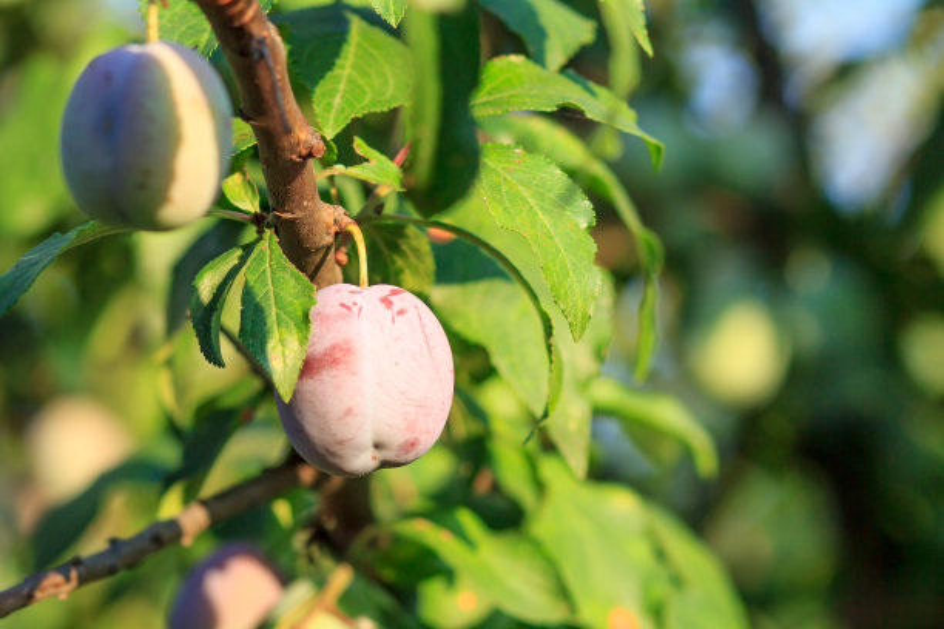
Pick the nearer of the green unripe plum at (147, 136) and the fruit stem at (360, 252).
The green unripe plum.

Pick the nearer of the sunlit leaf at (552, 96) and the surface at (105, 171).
The surface at (105, 171).

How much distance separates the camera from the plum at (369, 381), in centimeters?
35.5 cm.

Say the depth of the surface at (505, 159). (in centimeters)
38.0 cm.

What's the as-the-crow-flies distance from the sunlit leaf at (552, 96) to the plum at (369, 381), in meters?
0.098 m.

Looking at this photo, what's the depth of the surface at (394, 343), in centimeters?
35.7 cm.

